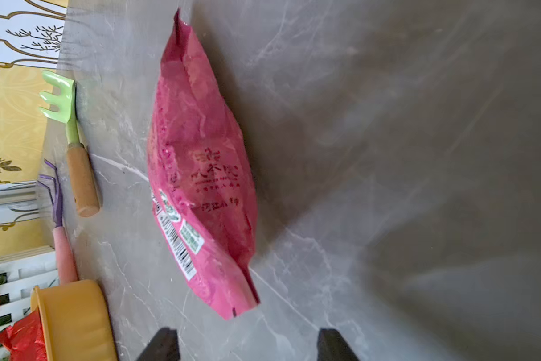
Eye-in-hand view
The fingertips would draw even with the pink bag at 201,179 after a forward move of 4 cm.
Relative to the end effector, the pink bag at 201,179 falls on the left.
